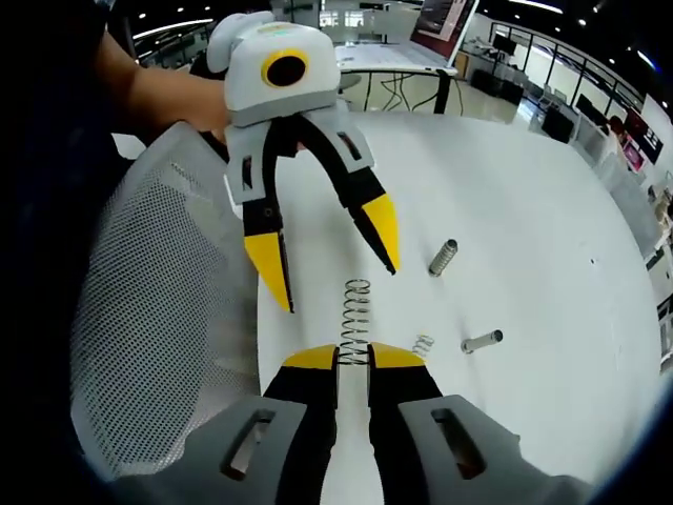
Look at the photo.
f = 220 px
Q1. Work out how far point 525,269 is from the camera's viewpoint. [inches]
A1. Relative to the camera, point 525,269 sits at a depth of 9.3 inches.

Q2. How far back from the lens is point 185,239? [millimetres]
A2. From the lens, point 185,239 is about 190 millimetres away.

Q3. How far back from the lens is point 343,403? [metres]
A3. From where the picture was taken, point 343,403 is about 0.169 metres away.

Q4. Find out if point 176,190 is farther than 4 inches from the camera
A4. Yep

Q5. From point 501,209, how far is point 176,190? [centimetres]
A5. A straight line from point 501,209 to point 176,190 would be 44.5 centimetres long.

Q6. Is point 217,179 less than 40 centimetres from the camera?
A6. Yep

